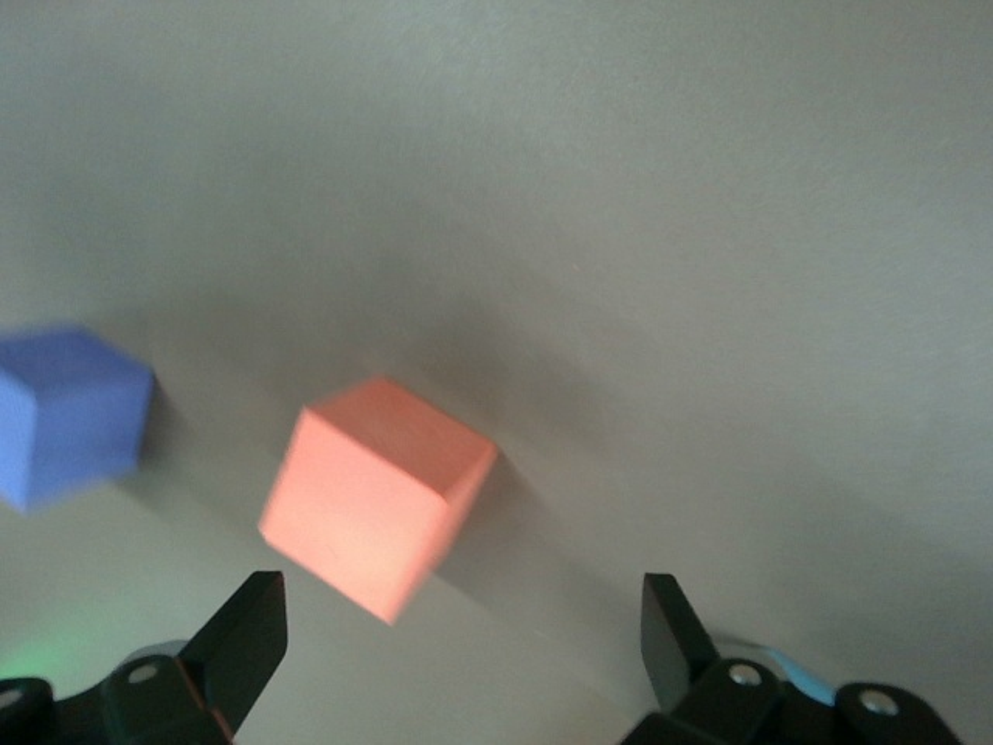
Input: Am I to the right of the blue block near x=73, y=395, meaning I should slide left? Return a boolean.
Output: True
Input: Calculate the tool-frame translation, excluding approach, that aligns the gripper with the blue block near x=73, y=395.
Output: 185 mm to the left and 45 mm up
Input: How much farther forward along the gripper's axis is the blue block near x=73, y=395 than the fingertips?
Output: 112 mm
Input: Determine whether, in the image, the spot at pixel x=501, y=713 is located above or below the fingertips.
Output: Below
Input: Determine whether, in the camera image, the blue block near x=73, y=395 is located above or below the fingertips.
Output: Above
